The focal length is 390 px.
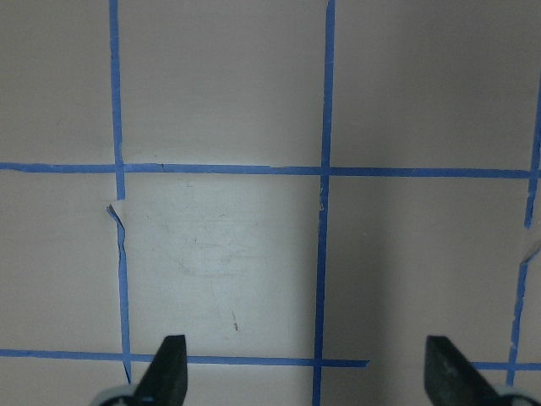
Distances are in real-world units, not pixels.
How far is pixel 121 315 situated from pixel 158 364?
40.4 cm

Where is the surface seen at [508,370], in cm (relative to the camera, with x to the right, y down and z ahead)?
(29.3, 21.1, 48.7)

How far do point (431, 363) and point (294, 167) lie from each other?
33.2cm

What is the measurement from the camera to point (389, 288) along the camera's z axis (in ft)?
1.56

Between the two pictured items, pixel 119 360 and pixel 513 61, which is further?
pixel 119 360

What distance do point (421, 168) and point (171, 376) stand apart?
1.309 ft

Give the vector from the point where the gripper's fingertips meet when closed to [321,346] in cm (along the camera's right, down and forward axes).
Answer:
(4.7, 12.1, 32.6)

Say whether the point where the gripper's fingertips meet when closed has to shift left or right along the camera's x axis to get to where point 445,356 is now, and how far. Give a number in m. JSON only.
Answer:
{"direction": "right", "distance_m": 0.045}

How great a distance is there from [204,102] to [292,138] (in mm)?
109

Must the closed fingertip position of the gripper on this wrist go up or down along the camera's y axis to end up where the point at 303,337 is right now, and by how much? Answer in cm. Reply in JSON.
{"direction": "down", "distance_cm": 11.0}

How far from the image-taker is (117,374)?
0.50 metres

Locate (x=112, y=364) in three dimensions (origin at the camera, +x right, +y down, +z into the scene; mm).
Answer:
(-206, 206, 495)

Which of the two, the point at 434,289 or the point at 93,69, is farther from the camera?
the point at 434,289

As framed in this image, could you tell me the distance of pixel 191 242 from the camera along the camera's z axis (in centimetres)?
47.1

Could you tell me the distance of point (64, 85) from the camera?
0.45 m

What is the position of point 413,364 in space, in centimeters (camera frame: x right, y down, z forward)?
(17.4, 20.2, 48.7)

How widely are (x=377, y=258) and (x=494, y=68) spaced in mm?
252

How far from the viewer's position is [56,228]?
47.1 centimetres

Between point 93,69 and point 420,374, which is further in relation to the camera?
point 420,374

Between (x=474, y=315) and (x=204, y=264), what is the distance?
1.100 feet

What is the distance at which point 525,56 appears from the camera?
1.426 feet

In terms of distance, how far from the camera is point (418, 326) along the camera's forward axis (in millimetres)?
481

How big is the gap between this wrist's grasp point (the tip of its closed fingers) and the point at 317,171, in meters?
0.31

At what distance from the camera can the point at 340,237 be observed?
466 millimetres

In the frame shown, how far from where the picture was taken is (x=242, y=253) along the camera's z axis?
0.47 meters
